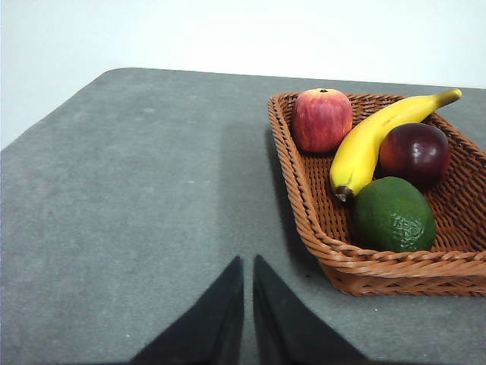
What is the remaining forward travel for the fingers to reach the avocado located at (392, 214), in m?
Looks like 0.119 m.
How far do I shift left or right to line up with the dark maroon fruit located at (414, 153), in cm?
About 15.4 cm right.
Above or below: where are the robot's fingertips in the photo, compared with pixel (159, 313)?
The robot's fingertips appear above pixel (159, 313) in the photo.
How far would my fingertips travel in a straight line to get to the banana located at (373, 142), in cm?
About 27.3 cm from the banana located at (373, 142).
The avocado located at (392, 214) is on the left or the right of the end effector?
Looks like right.
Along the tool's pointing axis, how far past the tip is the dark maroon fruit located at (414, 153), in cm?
About 20.7 cm along the axis.
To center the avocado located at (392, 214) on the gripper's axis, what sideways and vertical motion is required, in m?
It's 0.101 m right and 0.037 m down.
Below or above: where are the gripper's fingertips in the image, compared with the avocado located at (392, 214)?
The gripper's fingertips appear below the avocado located at (392, 214) in the image.
